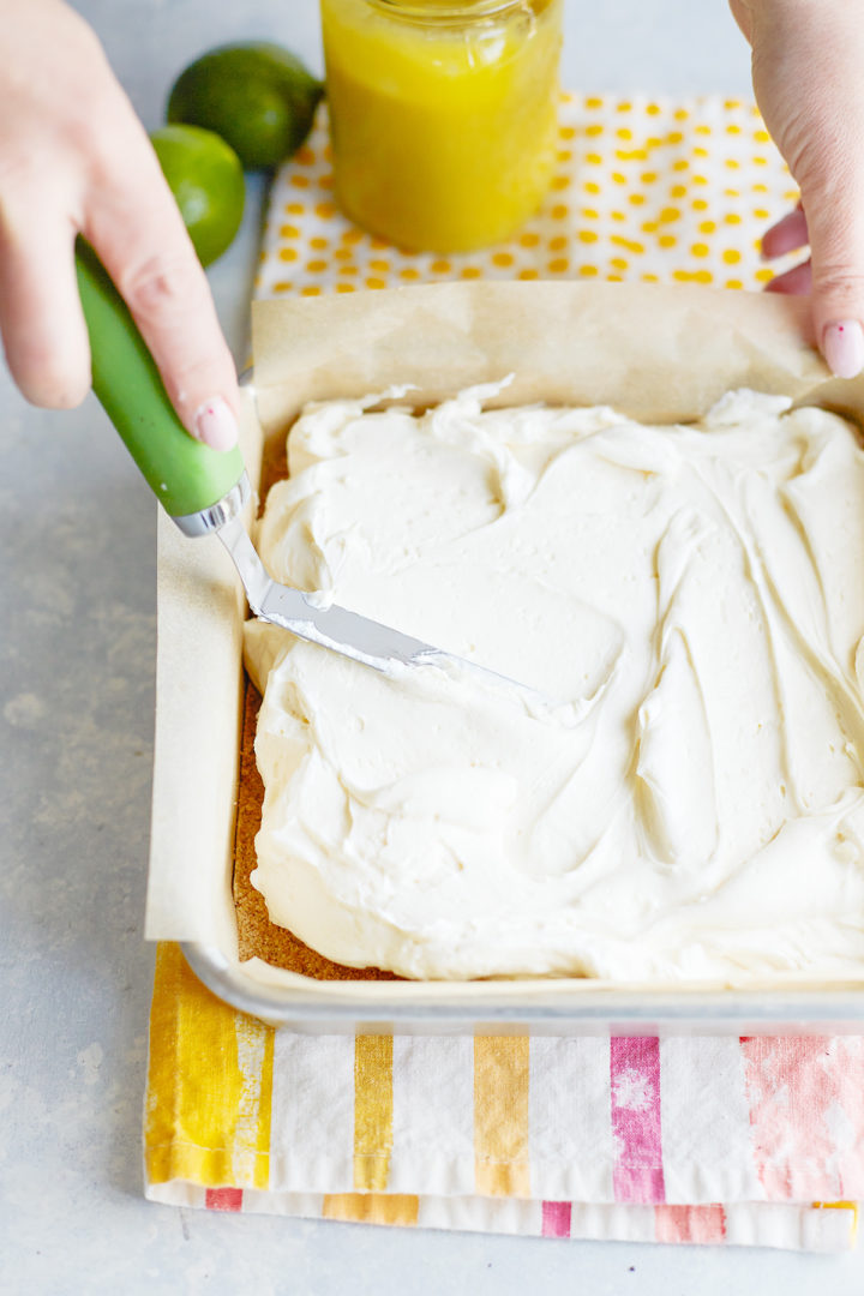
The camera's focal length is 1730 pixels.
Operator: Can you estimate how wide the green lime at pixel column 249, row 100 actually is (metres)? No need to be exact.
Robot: 0.05 m
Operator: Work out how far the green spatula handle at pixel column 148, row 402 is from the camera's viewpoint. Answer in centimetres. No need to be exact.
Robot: 47 cm
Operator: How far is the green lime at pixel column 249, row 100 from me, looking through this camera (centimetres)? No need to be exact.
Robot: 70 cm
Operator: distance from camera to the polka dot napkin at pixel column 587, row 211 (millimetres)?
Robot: 711 mm
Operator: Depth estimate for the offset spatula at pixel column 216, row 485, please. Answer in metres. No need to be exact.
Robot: 0.50 m
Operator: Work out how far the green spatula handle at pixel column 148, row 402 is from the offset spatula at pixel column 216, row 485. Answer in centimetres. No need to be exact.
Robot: 4 cm
